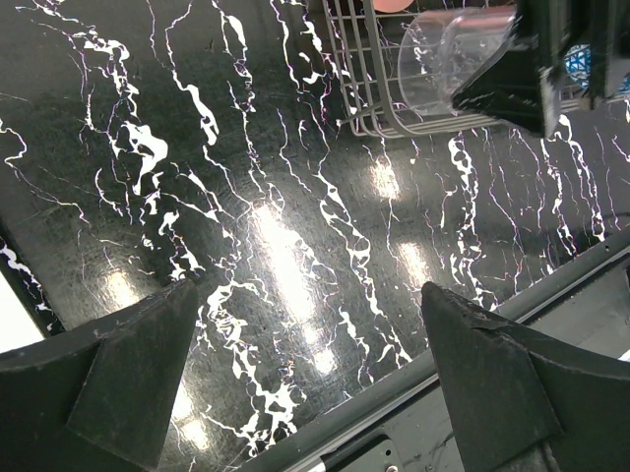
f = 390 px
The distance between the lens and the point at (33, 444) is 6.4 cm.
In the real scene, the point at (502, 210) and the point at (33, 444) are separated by 47.2 cm, point to point.
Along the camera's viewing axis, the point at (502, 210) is 44.8 cm out.
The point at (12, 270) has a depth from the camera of 28.0 cm.
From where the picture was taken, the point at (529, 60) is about 22.2 cm away.
